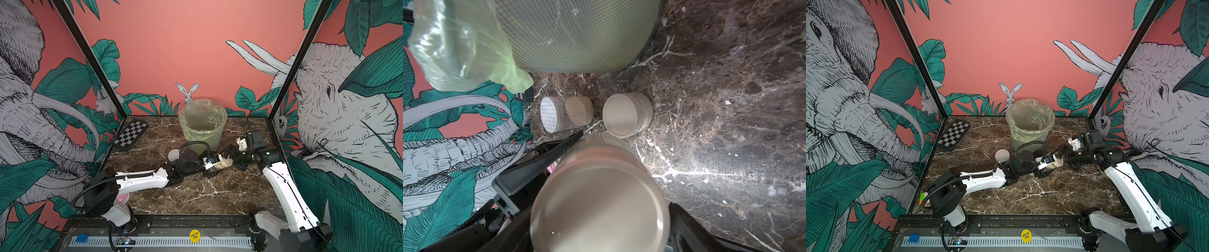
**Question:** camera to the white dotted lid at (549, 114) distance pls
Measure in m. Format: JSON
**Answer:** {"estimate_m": 0.340}

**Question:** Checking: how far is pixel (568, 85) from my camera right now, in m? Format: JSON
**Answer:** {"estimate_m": 0.465}

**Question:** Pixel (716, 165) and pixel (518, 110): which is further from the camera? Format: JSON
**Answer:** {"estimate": "pixel (518, 110)"}

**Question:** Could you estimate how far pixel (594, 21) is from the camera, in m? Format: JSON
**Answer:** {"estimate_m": 0.162}

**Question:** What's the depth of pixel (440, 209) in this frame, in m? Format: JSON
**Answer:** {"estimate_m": 0.534}

